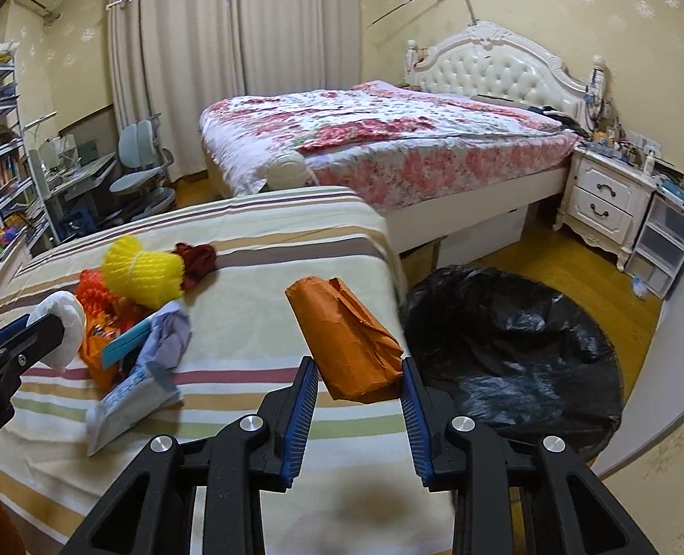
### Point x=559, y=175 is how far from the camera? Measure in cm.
129.5 centimetres.

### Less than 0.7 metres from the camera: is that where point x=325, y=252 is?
Yes.

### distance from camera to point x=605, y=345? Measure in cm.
25.4 centimetres.

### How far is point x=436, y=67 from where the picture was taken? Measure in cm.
215.4 centimetres.

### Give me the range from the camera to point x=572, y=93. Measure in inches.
50.3 inches.

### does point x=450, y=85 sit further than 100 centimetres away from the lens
Yes.

